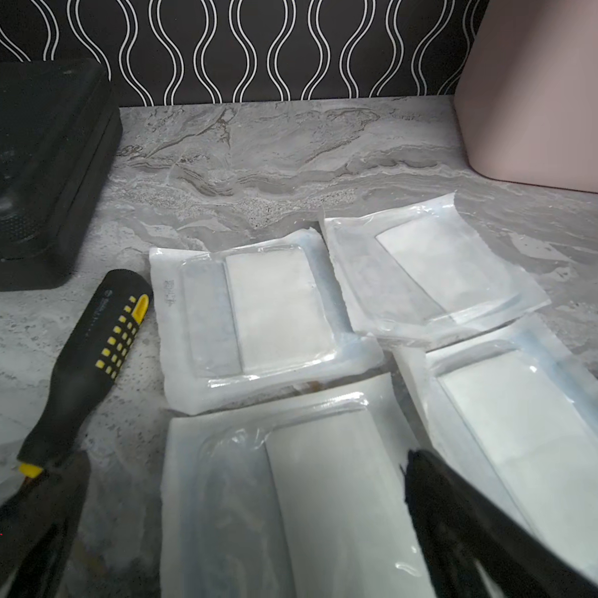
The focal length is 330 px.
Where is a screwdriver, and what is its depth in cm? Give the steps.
Position in the image: (96, 347)
Opposite edges: (56, 362), (110, 389)
Size in the image = √((110 - 56)² + (389 - 362)²) = 60 px
Physical size ≈ 2.7 cm
Distance from the camera = focal length · physical size / size in the image = 330 · 2.7 / 60 = 14.9 cm
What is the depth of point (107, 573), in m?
0.123
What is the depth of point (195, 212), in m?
0.255
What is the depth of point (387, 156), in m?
0.302
